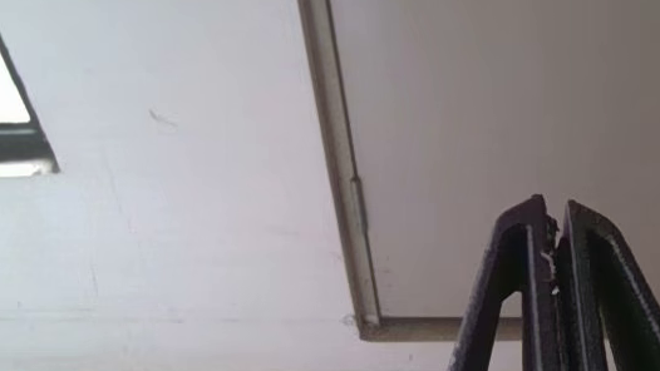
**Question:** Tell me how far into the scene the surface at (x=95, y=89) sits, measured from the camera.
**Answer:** ~122 centimetres.

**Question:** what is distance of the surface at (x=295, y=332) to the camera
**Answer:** ~144 centimetres.

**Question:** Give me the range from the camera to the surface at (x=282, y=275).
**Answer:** ~137 centimetres.

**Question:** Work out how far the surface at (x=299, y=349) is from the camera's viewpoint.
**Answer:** ~146 centimetres.

